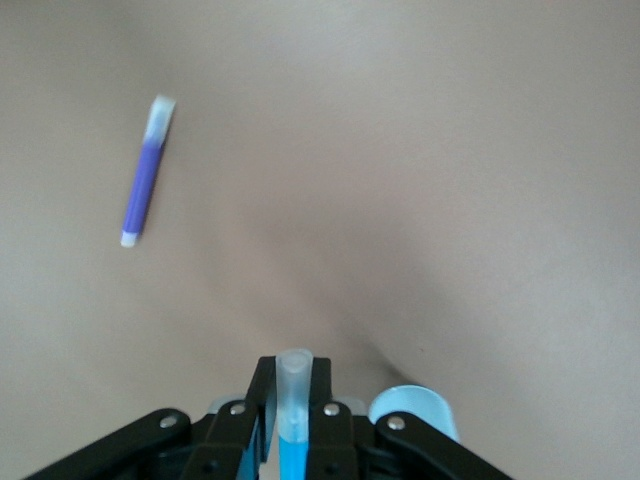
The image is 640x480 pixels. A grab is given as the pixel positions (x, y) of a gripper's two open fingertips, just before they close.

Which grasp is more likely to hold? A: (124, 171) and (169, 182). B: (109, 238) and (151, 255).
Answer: A

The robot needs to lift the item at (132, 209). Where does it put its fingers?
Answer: [[129, 168], [166, 183]]

